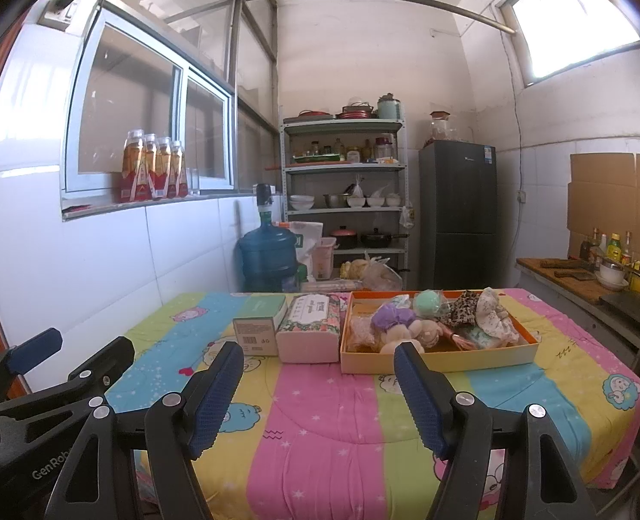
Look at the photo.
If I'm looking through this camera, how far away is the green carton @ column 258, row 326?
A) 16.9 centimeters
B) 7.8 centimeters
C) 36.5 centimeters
C
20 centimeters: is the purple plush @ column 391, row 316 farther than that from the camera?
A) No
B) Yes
B
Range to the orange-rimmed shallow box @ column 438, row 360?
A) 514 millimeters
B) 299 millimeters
B
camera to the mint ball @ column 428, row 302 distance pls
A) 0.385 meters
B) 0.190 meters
A
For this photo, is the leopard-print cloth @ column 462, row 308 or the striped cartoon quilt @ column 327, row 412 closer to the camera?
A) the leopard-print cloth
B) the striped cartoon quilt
B
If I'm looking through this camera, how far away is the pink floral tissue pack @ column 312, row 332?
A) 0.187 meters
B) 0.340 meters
B
